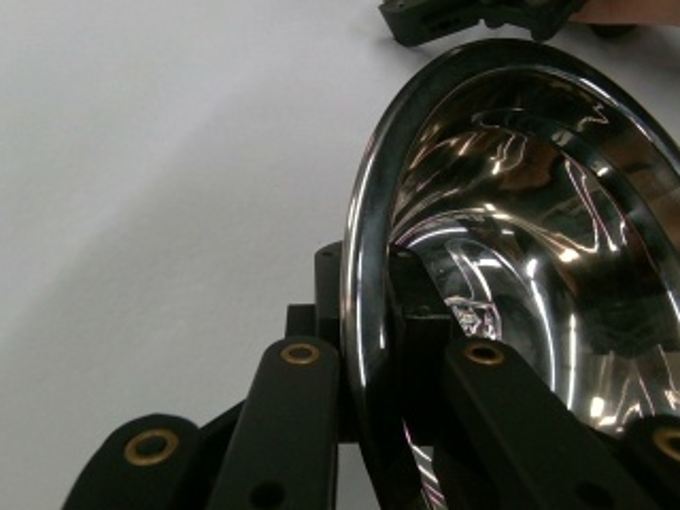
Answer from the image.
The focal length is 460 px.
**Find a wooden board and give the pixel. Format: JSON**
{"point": null}

**Work out how far pixel x=228, y=364 is from pixel x=668, y=232. Use cm. Format: JSON**
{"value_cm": 15.8}

**Straight-line distance, pixel x=324, y=175 to pixel x=22, y=358 in cm? Format: JSON**
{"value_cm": 12.5}

**how far is it pixel x=317, y=202 to the bowl seen at x=562, y=264
Use cm. Format: JSON**
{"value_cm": 9.5}

